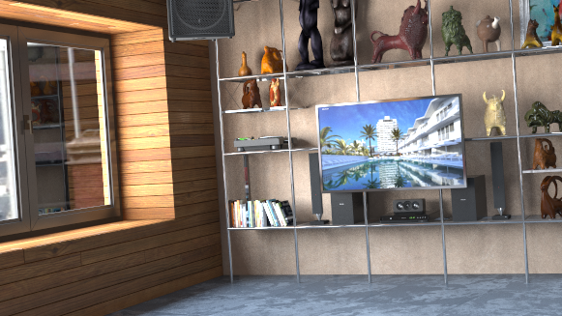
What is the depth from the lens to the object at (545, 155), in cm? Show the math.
Opposite edges: (544, 137), (544, 169)
Physical size across the line of sight ≈ 21.3 cm
Apparent size = 169 - 137 = 32 px
Focal length ≈ 860 px
Distance from the camera = focal length × physical size / apparent size = 860 × 21.3 / 32 = 572.4 cm
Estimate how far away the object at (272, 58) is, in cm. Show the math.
Opposite edges: (267, 45), (267, 74)
Physical size across the line of sight ≈ 21.8 cm
Apparent size = 74 - 45 = 29 px
Distance from the camera = focal length × physical size / apparent size = 860 × 21.8 / 29 = 646.5 cm
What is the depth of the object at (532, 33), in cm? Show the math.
Opposite edges: (530, 18), (530, 48)
Physical size across the line of sight ≈ 20.5 cm
Apparent size = 48 - 18 = 30 px
Distance from the camera = focal length × physical size / apparent size = 860 × 20.5 / 30 = 587.7 cm
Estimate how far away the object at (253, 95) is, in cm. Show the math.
Opposite edges: (248, 79), (252, 108)
Physical size across the line of sight ≈ 22.2 cm
Apparent size = √((252 - 248)² + (108 - 79)²) = 29 px
Distance from the camera = focal length × physical size / apparent size = 860 × 22.2 / 29 = 658.3 cm
